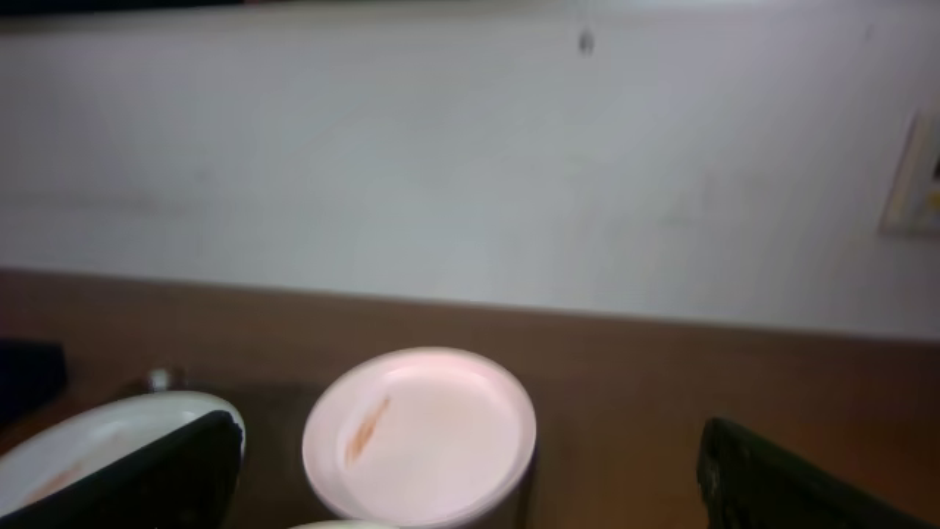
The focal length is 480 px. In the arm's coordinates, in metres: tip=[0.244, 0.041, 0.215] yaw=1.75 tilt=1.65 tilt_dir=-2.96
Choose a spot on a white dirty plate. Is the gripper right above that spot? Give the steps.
White dirty plate: at (419, 432)
Where the gripper would land: below the picture
Gap right in the picture ≈ -0.047 m
Gap up in the picture ≈ 0.266 m
Picture right, in the arm's axes = (cos(yaw), sin(yaw)) = (cos(1.75), sin(1.75)) = (-0.178, 0.984)
Picture up, in the arm's axes = (-sin(yaw), cos(yaw)) = (-0.984, -0.178)
Move = gap right × picture right + gap up × picture up = -0.047 × (-0.178, 0.984) + 0.266 × (-0.984, -0.178) = (-0.253, -0.094) m
New position = tip + move = (0.244, 0.041) + (-0.253, -0.094) = (-0.009, -0.053) m
Distance to move = √((-0.253)² + (-0.094)²) = 0.270 m
Lined up (within 0.02 m)? 0.270 ≥ 0.02, so no
